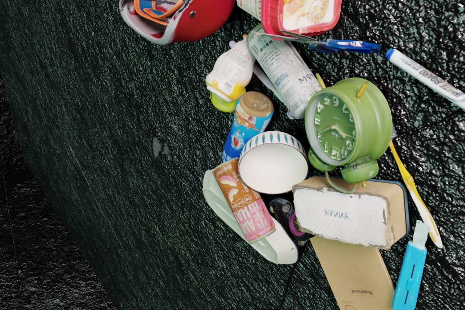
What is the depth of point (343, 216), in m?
0.559
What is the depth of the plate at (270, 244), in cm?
80.7
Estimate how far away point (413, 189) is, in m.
0.523
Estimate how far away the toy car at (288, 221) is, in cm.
74.7
